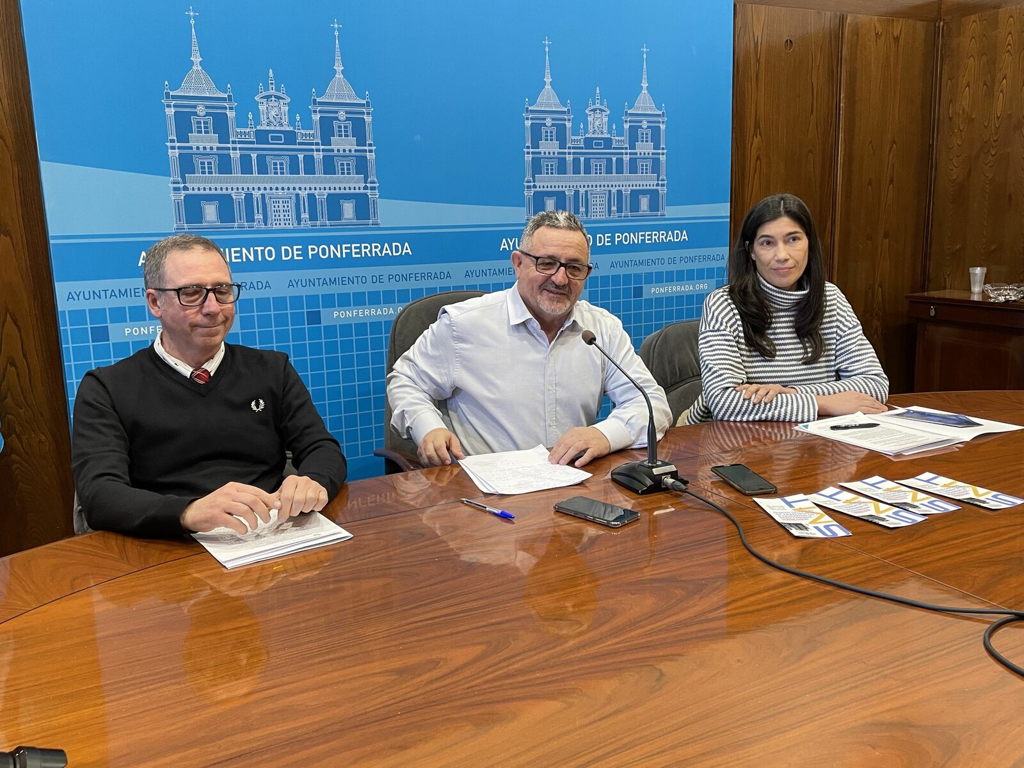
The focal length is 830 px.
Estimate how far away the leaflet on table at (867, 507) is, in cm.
148.2
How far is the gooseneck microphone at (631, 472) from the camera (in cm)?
162.5
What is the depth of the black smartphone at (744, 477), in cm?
161.7
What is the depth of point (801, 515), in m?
1.44
